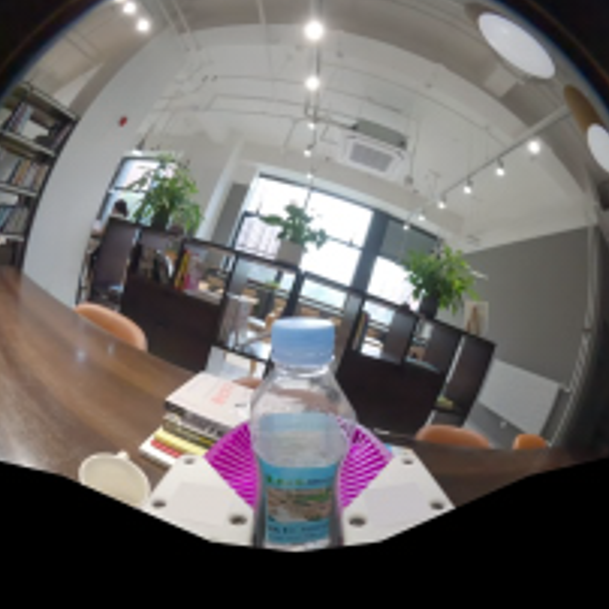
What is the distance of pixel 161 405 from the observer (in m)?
0.462

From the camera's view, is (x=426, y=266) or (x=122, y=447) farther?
(x=426, y=266)

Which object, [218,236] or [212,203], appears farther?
[218,236]

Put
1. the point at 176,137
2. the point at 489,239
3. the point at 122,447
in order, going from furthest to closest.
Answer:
the point at 176,137
the point at 489,239
the point at 122,447

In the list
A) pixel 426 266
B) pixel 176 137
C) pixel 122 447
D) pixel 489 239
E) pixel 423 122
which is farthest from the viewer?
pixel 176 137

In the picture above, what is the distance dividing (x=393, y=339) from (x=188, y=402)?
1.603m

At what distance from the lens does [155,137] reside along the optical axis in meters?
5.130

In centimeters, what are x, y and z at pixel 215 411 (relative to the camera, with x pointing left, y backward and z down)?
(14.8, -39.7, 17.8)

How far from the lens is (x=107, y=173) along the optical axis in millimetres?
2068

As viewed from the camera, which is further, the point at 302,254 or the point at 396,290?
the point at 396,290

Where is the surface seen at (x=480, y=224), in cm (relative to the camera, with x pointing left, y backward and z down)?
(-390.7, -465.5, -179.3)

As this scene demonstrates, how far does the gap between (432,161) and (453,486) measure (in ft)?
16.648

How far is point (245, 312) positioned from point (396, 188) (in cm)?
543.1

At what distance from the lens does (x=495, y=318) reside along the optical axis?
3.594m

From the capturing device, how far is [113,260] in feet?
5.481

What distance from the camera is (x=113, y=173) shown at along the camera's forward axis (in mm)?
2179

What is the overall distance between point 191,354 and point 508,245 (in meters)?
5.042

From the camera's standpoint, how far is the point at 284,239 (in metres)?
1.638

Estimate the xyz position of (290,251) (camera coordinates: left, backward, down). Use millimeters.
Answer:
(83, -1626, -330)

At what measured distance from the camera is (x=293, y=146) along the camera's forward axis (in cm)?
521.7

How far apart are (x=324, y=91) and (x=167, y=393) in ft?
14.593

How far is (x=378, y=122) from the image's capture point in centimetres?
349.1

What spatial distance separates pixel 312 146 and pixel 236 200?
338.4cm
